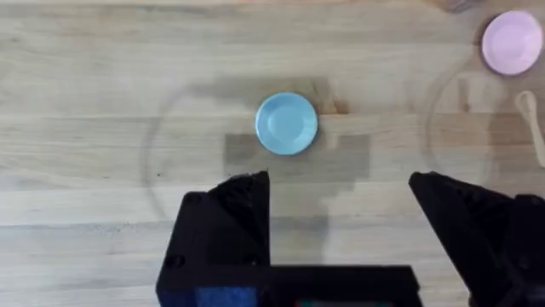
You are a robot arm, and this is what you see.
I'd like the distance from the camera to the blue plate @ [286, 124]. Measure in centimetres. 40.2cm.
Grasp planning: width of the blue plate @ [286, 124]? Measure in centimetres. 8.1cm.
